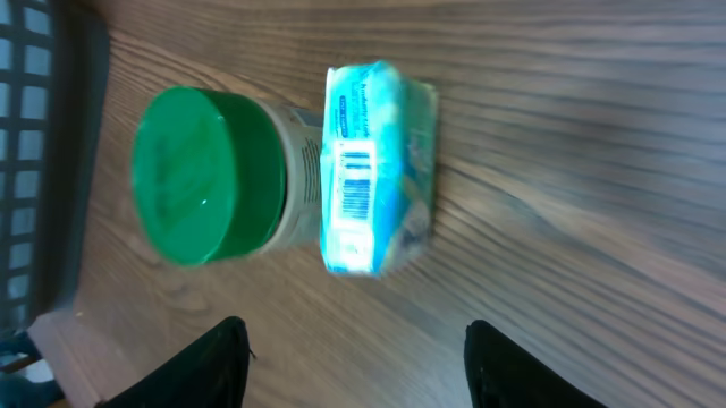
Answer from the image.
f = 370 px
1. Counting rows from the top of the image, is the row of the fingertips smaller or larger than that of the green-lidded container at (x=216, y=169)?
larger
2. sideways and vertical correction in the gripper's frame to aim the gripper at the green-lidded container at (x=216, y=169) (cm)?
left 4.8 cm; up 3.0 cm
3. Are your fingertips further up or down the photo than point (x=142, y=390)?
up
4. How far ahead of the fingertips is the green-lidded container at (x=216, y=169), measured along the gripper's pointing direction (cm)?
about 4.3 cm
